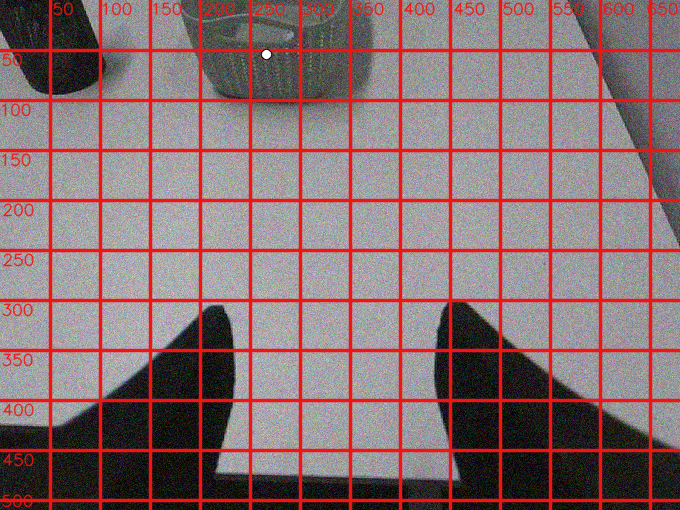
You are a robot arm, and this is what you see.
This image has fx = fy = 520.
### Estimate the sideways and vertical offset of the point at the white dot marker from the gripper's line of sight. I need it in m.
Left 0.055 meters, then up 0.027 meters.

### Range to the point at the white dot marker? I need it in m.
0.464 meters.

